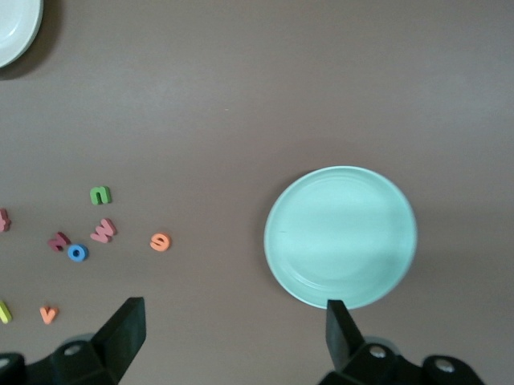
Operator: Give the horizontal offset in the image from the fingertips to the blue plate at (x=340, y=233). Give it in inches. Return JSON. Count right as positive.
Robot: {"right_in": 4.9}
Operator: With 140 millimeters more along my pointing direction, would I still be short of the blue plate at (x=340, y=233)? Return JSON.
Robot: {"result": true}
